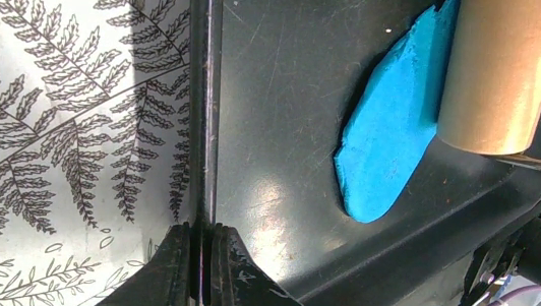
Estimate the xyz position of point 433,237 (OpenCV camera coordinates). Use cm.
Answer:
(10.7, 5.7, 30.4)

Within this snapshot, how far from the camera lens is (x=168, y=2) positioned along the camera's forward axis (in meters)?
0.118

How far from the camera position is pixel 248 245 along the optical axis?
181 millimetres

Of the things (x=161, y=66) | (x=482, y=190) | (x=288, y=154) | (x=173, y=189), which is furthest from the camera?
(x=482, y=190)

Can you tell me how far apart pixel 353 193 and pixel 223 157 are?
8.4 centimetres

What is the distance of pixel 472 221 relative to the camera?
0.334 meters

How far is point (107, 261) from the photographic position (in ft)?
0.445

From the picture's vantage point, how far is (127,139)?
0.125 m

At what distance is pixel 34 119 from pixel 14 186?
0.019 metres

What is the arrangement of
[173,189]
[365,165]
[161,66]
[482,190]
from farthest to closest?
[482,190] > [365,165] > [173,189] > [161,66]

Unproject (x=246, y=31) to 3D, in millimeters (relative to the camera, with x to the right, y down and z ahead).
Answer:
(-8, -37, 138)

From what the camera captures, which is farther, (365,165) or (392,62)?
(365,165)

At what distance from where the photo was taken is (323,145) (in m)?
0.189

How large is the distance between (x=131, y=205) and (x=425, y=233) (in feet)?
0.740

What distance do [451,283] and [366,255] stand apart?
0.525 ft

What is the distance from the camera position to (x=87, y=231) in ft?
0.415

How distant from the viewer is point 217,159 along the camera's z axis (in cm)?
14.9

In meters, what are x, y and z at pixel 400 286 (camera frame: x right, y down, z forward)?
(0.075, 0.079, 0.263)

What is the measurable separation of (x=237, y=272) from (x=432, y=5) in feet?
0.511

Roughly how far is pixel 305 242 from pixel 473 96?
100mm

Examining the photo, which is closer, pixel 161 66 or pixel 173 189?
pixel 161 66

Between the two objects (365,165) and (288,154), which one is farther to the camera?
(365,165)

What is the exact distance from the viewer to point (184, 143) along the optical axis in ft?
0.459
